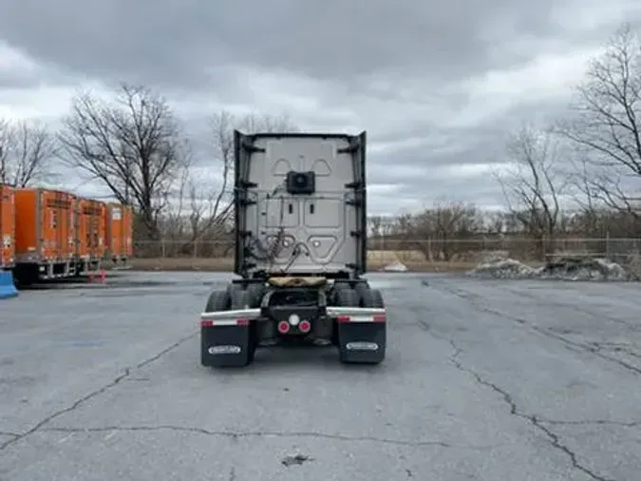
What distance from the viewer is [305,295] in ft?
31.4

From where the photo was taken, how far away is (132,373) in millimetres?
8711

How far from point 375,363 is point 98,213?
23.6 meters

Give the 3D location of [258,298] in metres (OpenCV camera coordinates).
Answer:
(-0.82, 0.76, 9.55)

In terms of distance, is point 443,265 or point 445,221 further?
point 445,221

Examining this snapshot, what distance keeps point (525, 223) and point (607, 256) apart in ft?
59.8

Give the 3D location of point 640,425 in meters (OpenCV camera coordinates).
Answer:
(2.79, 1.61, 6.27)

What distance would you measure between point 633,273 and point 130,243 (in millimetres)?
23875

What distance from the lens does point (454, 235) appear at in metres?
52.7

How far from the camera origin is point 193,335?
40.8ft

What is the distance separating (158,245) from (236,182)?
4255 cm

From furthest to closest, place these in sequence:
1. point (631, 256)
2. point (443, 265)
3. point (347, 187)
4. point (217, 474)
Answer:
point (443, 265)
point (631, 256)
point (347, 187)
point (217, 474)

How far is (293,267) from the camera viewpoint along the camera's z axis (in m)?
11.1

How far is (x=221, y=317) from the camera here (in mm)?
8930

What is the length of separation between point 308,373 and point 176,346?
10.0 ft

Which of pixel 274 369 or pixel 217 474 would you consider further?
pixel 274 369

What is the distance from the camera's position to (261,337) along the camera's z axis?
30.2 ft

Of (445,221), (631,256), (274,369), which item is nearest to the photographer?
(274,369)

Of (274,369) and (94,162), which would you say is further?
(94,162)

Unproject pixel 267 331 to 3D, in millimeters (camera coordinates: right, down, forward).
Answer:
(-676, 1153, 9133)

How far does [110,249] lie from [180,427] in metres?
27.2

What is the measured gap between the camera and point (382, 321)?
898cm

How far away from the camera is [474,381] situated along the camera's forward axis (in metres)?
8.22
